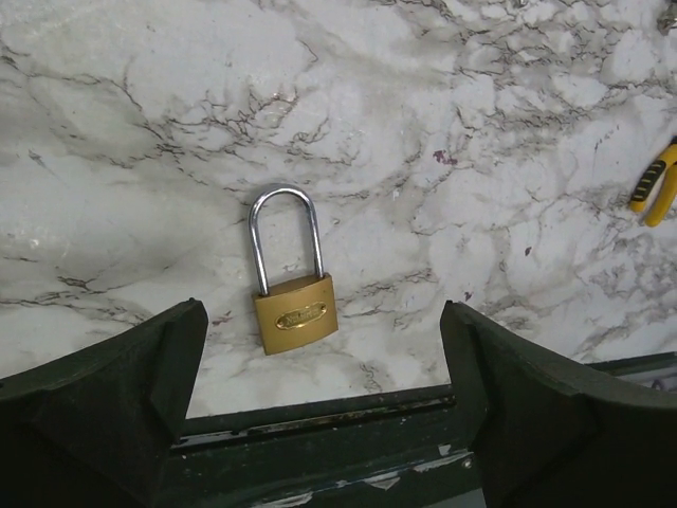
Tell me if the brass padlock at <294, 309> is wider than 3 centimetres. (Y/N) Y
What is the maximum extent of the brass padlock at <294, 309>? 0.111 metres
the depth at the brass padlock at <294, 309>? 0.283 metres
